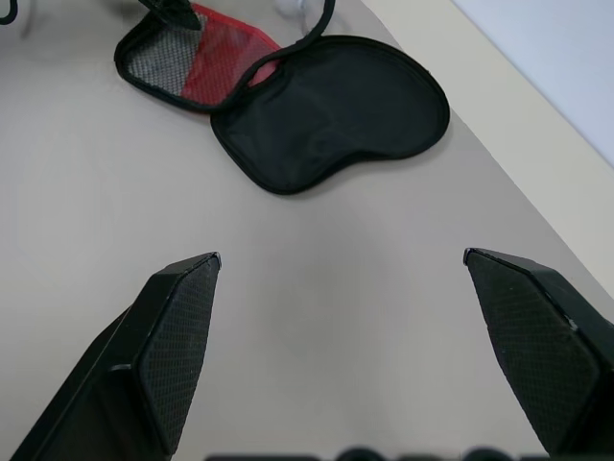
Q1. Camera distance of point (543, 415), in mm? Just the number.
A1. 71

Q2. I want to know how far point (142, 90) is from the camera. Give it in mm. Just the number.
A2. 324

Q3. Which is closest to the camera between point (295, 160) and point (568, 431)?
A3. point (568, 431)

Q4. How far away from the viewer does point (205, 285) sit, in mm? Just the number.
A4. 94

